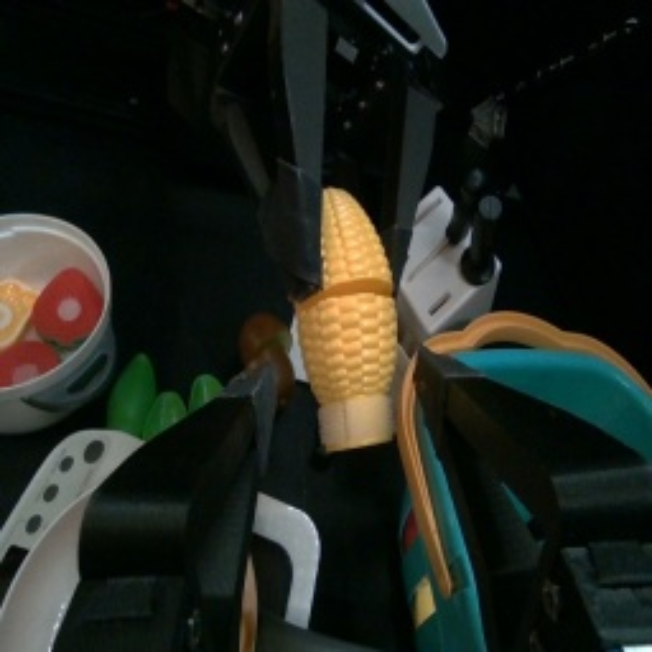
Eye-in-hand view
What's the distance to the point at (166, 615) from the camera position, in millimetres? 67
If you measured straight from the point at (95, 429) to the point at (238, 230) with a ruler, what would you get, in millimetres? 194
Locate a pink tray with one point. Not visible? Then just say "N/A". N/A
